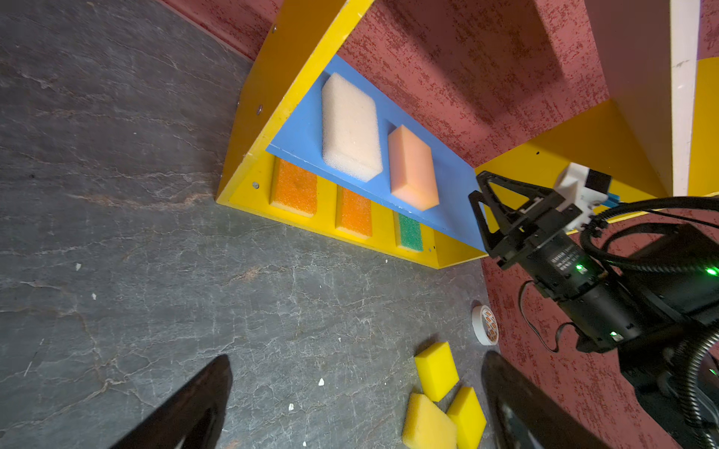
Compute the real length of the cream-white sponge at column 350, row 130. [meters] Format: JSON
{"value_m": 0.117}
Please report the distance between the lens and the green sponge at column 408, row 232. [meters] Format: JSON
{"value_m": 0.543}
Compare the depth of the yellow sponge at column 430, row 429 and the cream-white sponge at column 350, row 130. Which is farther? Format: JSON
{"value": "yellow sponge"}
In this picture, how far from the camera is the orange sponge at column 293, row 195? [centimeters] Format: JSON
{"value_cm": 37.6}
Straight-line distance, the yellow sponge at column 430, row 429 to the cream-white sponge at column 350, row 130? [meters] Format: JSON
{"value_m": 0.455}
